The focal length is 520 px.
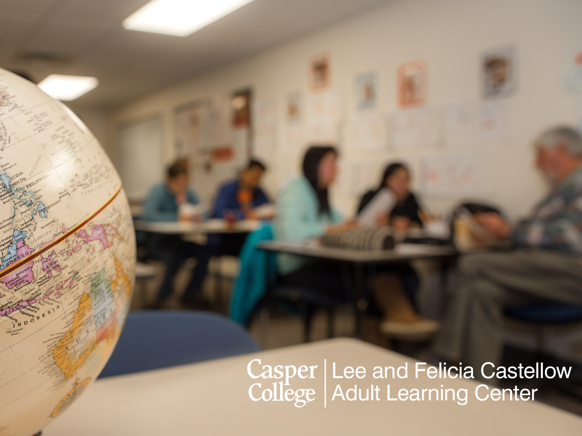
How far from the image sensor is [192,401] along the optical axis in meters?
0.56

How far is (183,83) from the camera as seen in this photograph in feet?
24.6

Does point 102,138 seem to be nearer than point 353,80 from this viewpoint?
No

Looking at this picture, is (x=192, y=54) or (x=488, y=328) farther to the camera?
(x=192, y=54)

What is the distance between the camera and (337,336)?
3.65 meters

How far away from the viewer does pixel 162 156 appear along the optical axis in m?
8.37

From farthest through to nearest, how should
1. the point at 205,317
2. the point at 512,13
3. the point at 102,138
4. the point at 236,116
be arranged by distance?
the point at 102,138 → the point at 236,116 → the point at 512,13 → the point at 205,317

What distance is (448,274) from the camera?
371 cm

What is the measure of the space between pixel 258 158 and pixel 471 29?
9.83 feet

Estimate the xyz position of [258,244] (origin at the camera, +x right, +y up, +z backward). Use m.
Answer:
(-0.18, -0.14, -2.83)

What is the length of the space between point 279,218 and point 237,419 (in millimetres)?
2505

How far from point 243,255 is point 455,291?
112cm

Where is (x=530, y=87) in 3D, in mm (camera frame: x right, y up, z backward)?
(1571, 854, -3449)

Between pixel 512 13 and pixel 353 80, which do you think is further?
pixel 353 80

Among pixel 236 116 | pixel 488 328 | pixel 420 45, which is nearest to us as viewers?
pixel 488 328

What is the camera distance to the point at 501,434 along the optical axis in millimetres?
488

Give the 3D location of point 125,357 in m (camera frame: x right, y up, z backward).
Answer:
(-0.29, -0.25, -0.93)

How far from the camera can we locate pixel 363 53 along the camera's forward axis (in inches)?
187

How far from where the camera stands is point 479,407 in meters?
0.55

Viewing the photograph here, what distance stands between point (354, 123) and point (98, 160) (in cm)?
452

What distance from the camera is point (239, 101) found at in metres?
6.45

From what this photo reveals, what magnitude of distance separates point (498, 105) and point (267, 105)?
9.63 feet

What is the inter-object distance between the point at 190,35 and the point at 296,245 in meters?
3.45
